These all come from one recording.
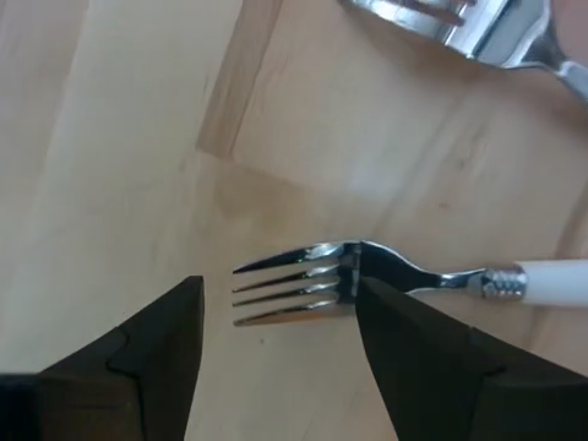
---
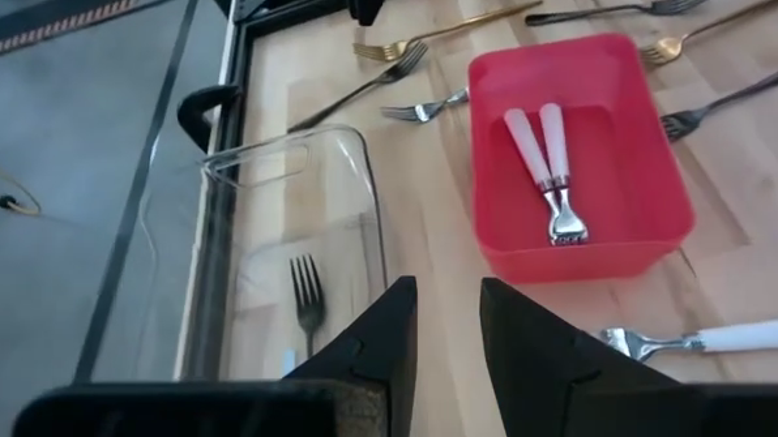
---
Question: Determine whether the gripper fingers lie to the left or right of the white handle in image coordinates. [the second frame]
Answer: left

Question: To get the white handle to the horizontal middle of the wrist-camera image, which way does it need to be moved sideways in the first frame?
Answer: left

